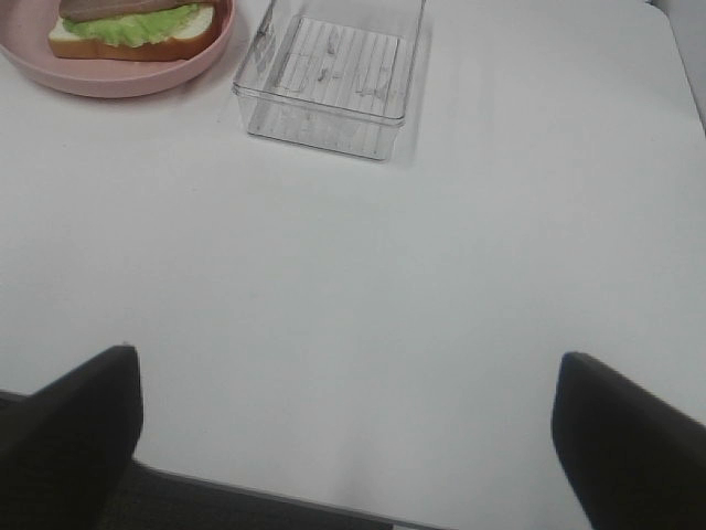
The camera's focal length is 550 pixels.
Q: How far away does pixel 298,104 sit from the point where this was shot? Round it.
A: about 0.40 meters
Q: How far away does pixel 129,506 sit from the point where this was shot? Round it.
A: about 0.29 meters
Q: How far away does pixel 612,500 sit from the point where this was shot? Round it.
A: about 0.10 meters
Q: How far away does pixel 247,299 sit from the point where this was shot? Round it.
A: about 0.36 meters
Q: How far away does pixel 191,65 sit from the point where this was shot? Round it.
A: about 0.45 meters
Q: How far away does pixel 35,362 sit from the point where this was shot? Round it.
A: about 0.33 meters
